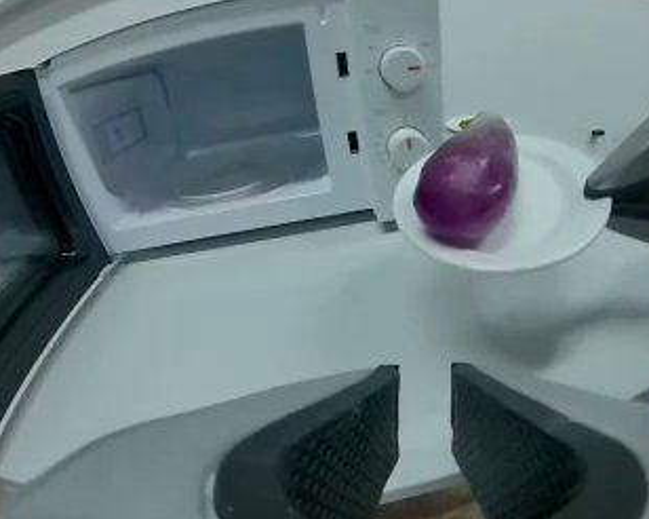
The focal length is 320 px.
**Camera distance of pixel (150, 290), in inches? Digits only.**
14.6

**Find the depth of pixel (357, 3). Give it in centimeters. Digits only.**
21.9

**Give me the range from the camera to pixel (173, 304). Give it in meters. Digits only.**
0.340

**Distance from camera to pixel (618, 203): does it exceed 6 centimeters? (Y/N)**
Y.

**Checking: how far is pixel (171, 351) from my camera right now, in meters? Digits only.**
0.288

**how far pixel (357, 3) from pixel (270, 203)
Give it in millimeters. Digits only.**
229

